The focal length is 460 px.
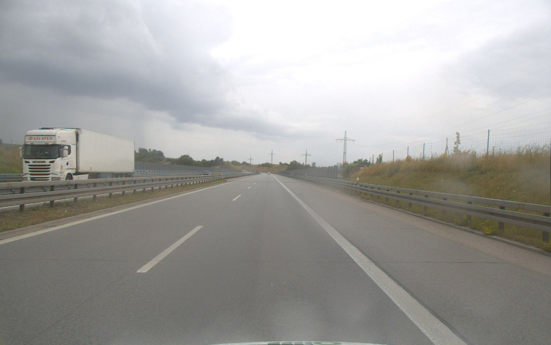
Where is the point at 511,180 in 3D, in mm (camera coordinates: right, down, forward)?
(8377, 388, 16791)

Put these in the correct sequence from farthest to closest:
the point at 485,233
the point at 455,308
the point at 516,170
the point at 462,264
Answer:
the point at 516,170
the point at 485,233
the point at 462,264
the point at 455,308

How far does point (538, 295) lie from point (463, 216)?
9789mm

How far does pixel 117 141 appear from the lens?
40.0 metres

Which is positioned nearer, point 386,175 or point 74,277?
point 74,277

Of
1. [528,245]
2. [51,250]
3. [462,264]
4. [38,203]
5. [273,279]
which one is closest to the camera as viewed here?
[273,279]

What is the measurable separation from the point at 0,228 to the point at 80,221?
245 centimetres

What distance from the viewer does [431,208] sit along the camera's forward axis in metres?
18.6

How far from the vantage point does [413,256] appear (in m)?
8.54

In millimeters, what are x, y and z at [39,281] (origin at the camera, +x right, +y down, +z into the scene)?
(-3299, 1465, 6359)

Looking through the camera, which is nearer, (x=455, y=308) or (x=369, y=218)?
(x=455, y=308)

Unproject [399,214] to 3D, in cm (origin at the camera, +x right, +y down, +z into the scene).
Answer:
(453, 163, 1756)

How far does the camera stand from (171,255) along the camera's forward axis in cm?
838

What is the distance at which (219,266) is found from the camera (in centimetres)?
745

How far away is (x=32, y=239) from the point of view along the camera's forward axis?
33.3ft

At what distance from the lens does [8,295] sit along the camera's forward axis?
5623mm

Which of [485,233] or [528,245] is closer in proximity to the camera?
[528,245]

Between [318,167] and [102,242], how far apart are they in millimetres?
64081

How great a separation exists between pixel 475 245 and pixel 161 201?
54.5 ft

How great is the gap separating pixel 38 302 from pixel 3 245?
15.8 ft

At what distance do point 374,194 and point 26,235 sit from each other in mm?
21545

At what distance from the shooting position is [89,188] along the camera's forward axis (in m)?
20.3

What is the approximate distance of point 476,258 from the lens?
332 inches
